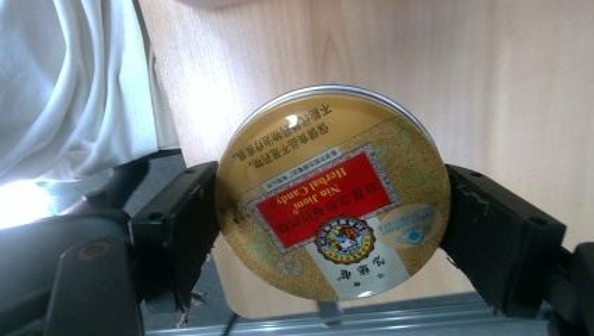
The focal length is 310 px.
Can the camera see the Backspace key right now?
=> No
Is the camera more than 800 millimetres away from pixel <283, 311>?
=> No
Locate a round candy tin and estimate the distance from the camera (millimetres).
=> <334, 200>, 82 millimetres
